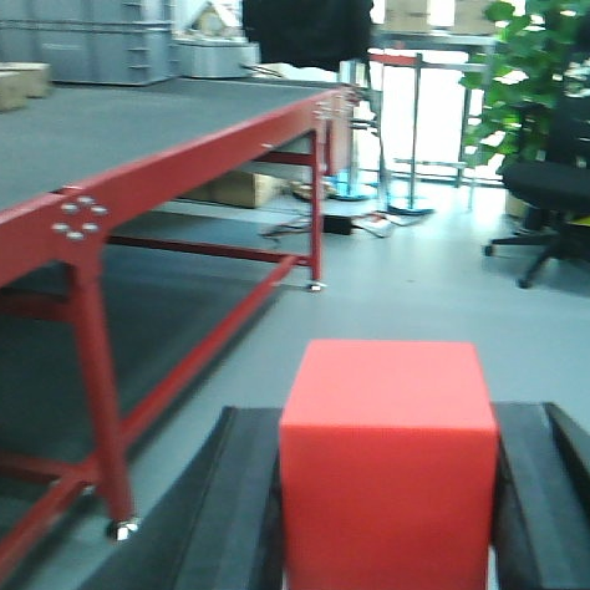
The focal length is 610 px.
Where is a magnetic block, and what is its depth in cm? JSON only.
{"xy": [387, 457], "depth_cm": 8.9}
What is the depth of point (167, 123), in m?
1.556
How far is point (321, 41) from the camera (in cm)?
248.6
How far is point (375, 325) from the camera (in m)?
2.301
